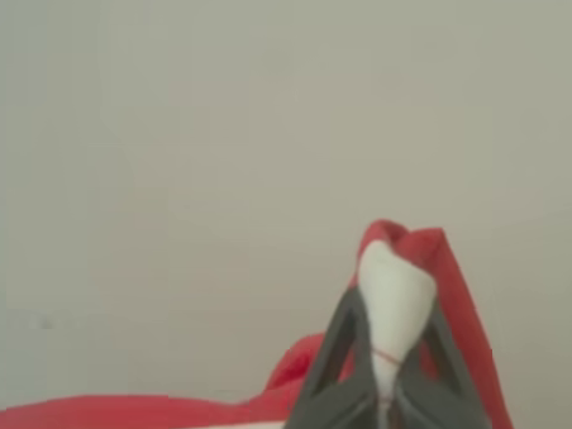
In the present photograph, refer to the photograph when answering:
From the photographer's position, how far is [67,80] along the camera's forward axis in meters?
0.37

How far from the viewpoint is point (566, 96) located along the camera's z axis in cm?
29.4

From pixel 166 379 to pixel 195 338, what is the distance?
0.091 feet

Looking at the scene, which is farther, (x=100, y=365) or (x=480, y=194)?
(x=100, y=365)

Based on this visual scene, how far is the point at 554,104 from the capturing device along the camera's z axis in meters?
0.30

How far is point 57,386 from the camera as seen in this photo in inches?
14.79

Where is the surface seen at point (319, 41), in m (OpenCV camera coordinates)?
(0.018, -0.089, 0.326)

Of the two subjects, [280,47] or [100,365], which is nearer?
[280,47]

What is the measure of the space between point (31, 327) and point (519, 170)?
11.76 inches

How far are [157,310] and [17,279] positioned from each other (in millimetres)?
88

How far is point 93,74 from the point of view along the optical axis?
1.190ft

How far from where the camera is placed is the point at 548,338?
323 mm

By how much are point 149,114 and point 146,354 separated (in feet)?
0.44

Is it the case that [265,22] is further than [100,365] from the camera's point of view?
No

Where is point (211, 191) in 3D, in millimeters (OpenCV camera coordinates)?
(-40, -13, 361)

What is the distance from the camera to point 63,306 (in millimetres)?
396

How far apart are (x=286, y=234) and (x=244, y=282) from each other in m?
0.04

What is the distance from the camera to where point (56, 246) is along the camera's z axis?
390 mm

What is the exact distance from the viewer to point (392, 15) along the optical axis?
31.2 centimetres

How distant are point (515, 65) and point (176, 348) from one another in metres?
0.24

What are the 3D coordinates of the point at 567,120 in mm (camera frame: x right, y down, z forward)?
(141, -48, 296)
